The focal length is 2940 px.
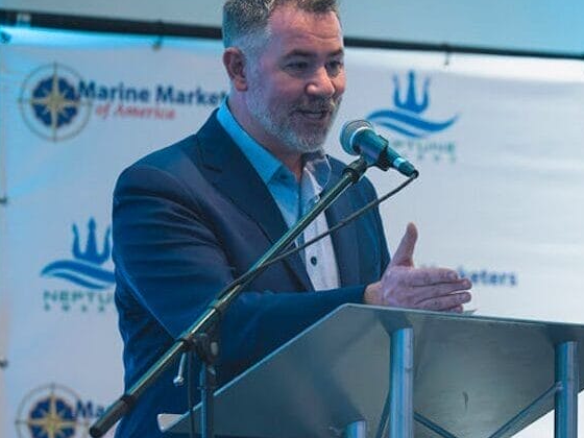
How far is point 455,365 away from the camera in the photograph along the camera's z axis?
15.9 feet

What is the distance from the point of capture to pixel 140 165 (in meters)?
5.96

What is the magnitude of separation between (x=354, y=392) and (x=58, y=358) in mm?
4426

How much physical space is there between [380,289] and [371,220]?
5.81ft

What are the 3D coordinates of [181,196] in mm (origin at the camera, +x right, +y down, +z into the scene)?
(-217, -44, 5799)

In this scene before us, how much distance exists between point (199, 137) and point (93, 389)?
130 inches

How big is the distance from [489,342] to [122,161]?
5017 mm

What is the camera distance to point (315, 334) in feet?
14.6

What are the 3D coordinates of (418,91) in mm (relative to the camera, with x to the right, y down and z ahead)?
(441, -445, 10236)

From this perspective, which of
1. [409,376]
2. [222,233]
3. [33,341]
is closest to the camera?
[409,376]

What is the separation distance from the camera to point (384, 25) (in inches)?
417

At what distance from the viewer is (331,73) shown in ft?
20.3

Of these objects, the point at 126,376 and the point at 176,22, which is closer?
the point at 126,376

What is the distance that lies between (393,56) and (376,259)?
402 cm

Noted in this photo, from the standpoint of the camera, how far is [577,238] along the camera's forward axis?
1038 centimetres

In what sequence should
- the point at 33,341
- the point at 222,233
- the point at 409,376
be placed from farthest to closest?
the point at 33,341 > the point at 222,233 > the point at 409,376

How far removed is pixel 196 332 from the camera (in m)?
4.55

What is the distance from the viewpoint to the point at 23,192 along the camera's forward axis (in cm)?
943

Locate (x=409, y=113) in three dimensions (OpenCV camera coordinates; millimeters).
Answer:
(407, -367, 10212)

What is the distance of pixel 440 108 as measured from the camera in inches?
404

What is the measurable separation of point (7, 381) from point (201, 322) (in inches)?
187

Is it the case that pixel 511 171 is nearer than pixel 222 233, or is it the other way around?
pixel 222 233

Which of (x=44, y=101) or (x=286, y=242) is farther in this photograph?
(x=44, y=101)
